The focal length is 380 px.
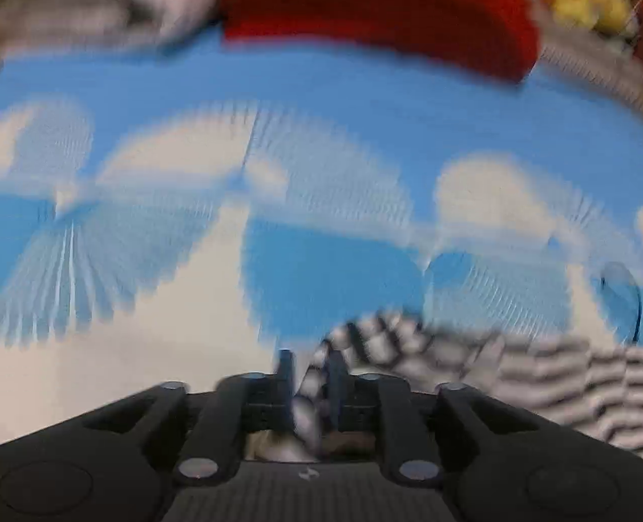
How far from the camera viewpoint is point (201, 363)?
0.194 meters

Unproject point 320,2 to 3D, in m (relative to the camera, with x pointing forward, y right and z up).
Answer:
(0.484, 0.001, 0.404)

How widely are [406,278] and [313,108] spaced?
246 mm

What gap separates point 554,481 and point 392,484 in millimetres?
30

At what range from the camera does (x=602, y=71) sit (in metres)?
0.908

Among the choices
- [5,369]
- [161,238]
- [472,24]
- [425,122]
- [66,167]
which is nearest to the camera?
[5,369]

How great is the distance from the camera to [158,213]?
26.4cm

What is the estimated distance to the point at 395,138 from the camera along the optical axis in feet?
1.245

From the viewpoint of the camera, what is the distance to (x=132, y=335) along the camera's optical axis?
0.197 m

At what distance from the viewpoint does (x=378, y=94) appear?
0.453 meters

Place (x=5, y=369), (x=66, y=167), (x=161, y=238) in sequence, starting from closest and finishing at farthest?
(x=5, y=369), (x=161, y=238), (x=66, y=167)

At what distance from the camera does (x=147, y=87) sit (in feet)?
1.339

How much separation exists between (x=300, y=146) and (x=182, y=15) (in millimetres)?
343

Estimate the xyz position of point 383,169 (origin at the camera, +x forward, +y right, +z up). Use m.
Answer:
(0.337, 0.057, 0.085)

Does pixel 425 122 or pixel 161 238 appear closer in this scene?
pixel 161 238

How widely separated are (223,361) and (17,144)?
36.7 cm

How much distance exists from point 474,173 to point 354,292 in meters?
0.214

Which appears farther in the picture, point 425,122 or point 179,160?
point 425,122

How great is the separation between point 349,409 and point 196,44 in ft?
2.067

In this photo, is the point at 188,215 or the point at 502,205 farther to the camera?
the point at 502,205

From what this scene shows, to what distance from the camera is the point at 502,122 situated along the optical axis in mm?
466

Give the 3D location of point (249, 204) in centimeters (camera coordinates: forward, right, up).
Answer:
(28.2, -5.5, 4.4)

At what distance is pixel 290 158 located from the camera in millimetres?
329
